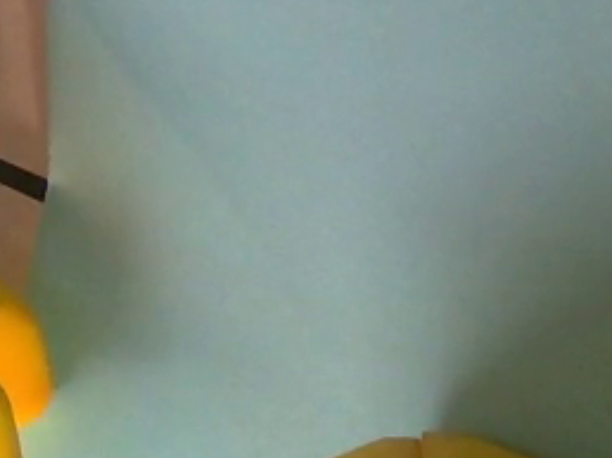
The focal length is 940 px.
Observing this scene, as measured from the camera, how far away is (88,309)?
0.468 ft

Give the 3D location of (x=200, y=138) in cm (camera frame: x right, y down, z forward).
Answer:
(-1.3, -1.1, 11.8)

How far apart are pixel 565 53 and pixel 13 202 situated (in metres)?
0.103

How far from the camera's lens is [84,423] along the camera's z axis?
14.7 centimetres

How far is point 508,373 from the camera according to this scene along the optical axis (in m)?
0.089

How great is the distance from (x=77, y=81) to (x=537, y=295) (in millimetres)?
80

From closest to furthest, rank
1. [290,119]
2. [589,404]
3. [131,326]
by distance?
[589,404] → [290,119] → [131,326]

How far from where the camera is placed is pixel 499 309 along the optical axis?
8.9 cm

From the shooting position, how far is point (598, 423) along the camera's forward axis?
83mm

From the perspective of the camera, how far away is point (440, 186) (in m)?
0.092

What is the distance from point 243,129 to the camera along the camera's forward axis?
11.2 centimetres

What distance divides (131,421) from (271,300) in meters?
0.037

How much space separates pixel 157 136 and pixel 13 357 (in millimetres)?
36

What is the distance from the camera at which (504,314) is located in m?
0.089

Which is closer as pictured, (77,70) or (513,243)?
(513,243)

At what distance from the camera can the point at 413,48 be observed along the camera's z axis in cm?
9.2

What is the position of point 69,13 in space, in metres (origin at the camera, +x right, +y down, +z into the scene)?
(-0.034, -0.031, 0.136)

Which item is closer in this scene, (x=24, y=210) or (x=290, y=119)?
(x=290, y=119)

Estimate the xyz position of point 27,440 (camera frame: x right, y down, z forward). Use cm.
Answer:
(-4.5, 3.4, 16.1)

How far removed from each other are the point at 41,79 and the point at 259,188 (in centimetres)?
5.1

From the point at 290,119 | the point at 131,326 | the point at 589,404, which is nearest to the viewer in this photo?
the point at 589,404

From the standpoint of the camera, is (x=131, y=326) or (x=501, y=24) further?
(x=131, y=326)

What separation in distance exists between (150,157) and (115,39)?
0.058 ft
